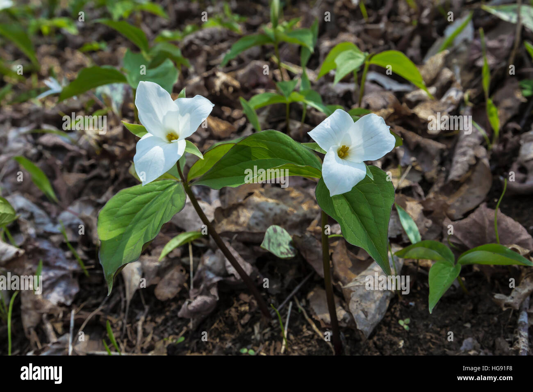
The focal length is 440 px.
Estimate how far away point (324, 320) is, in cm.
46.9
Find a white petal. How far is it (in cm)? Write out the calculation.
Location: (153, 106)
Edge pixels: (148, 81), (159, 137)
Size in the image = sqrt((159 - 148)^2 + (137 - 81)^2) = 57 px
Actual size ≈ 4.6 cm
Depth = focal length * actual size / size in the image = 440 * 4.6 / 57 = 35.5 cm
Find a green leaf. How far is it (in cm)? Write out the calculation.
Location: (261, 158)
Edge pixels: (194, 183), (312, 152)
Size in the image = sqrt((312 - 194)^2 + (183 - 152)^2) = 122 px
Actual size ≈ 9.9 cm
Depth = focal length * actual size / size in the image = 440 * 9.9 / 122 = 35.7 cm
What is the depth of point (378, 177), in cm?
35.9
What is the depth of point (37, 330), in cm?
53.9
